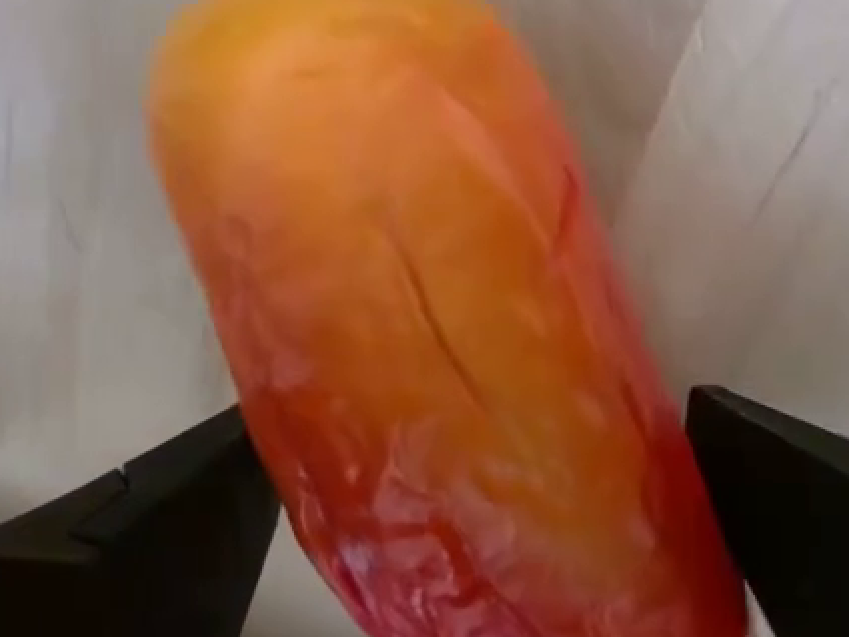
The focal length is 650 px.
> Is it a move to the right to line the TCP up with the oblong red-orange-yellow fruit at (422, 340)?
no
